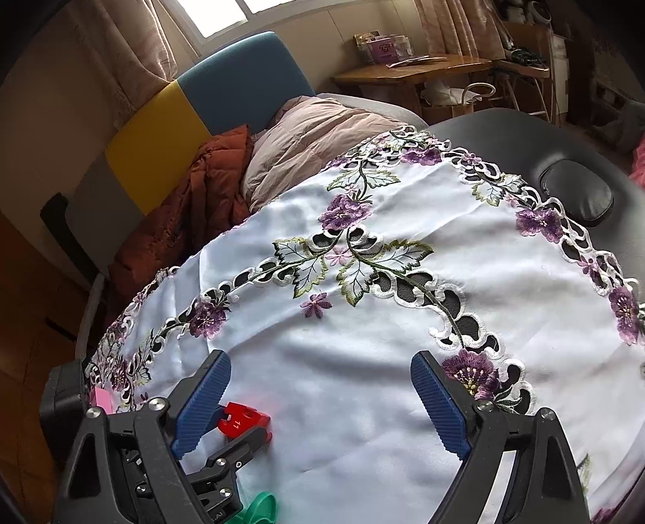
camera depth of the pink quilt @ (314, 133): 18.3 in
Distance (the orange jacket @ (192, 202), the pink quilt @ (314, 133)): 12.9 in
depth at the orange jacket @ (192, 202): 21.1 in
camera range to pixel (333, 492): 4.8 in
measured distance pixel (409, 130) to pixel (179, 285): 18.2 in
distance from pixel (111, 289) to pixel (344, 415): 37.9 in
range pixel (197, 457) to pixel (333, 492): 5.6 in
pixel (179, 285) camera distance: 13.7 in
